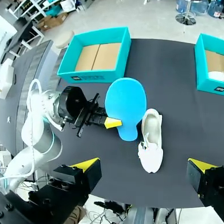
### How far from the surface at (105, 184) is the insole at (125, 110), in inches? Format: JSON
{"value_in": 20.6}

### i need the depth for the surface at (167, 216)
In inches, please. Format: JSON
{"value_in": 28.0}

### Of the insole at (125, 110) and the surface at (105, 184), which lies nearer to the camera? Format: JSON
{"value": "insole at (125, 110)"}

